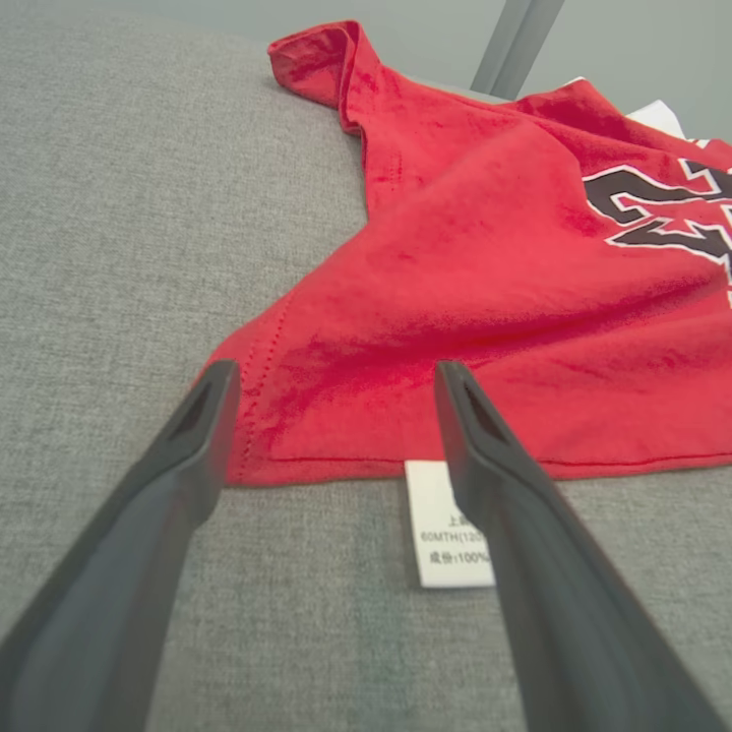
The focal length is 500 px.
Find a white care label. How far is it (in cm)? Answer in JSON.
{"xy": [454, 565], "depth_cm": 12.3}
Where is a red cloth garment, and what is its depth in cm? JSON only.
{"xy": [693, 323], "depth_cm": 18.2}
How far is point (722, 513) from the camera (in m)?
0.152
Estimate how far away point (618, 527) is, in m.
0.141
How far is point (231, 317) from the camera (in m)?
0.156
